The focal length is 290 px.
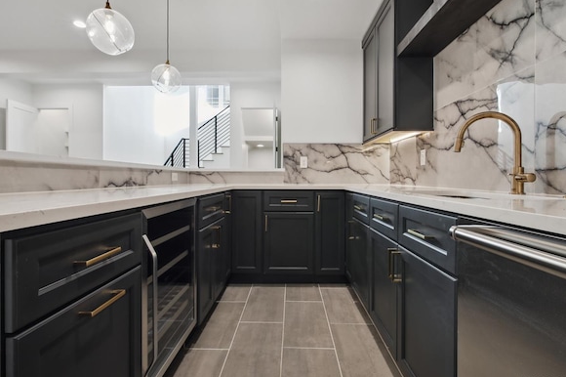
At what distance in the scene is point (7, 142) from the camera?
5303 mm

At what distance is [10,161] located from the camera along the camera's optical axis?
116 cm

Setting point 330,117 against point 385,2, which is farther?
point 330,117

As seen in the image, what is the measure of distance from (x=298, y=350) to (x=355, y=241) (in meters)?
0.92

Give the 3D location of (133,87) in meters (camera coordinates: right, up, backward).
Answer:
(-3.66, 2.46, -6.79)

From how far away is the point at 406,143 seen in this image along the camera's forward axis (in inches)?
106

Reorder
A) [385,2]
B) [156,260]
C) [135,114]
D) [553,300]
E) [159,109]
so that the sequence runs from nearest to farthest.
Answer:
[553,300] → [156,260] → [385,2] → [135,114] → [159,109]

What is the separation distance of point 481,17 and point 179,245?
212 centimetres

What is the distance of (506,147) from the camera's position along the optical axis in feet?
4.85

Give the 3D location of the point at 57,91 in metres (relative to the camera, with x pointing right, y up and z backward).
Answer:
(-4.65, 2.00, -5.68)

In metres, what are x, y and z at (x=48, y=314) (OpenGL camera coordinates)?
(-0.54, -0.29, -0.64)

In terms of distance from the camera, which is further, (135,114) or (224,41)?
(135,114)

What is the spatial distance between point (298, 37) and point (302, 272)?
7.75 feet

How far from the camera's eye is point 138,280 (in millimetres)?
1000

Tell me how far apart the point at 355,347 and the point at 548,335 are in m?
1.29

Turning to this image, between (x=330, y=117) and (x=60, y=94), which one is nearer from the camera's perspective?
(x=330, y=117)

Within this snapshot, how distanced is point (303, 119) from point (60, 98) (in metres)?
5.51

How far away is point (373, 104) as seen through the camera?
106 inches

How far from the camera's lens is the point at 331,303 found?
7.44 ft

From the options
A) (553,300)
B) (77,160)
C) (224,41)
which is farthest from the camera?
(224,41)

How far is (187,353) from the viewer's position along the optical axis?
1596 millimetres

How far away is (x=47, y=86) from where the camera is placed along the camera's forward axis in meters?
5.79

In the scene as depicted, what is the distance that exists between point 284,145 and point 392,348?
2121 millimetres
